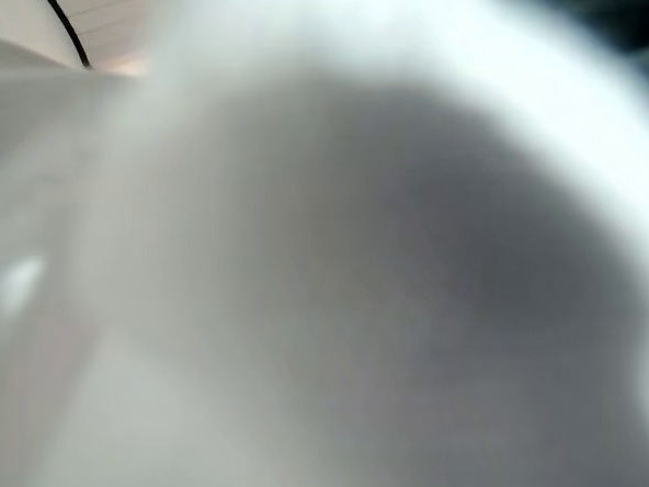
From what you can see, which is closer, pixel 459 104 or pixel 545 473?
pixel 545 473

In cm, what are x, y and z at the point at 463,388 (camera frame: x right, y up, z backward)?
(4.1, -4.2, -9.6)

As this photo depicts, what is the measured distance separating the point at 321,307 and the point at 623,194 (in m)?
0.11

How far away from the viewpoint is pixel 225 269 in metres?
0.13

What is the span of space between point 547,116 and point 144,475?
6.97 inches

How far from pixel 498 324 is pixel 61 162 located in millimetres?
191

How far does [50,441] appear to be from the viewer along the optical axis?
0.10 meters

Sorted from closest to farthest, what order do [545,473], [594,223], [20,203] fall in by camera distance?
[545,473], [594,223], [20,203]

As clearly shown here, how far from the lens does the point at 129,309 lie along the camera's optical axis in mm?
126

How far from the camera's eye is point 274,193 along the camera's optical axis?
0.444 feet

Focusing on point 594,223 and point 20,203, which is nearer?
point 594,223

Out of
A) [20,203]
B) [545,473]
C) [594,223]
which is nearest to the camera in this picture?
[545,473]

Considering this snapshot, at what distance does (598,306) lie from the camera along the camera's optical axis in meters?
0.10

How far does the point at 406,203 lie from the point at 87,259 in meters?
0.13

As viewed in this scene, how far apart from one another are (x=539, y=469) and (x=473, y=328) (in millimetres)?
39

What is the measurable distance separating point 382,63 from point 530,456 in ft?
0.48

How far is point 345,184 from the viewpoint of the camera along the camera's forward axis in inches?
5.12

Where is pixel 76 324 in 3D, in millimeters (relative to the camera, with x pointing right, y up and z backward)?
(-89, -29, -128)

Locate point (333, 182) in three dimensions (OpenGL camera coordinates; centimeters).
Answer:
(0.4, 2.3, -13.1)

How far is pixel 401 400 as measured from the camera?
98 millimetres

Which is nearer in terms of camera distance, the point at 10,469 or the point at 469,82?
the point at 10,469

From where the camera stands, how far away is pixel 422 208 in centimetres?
12.1

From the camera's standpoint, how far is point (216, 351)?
0.378 feet
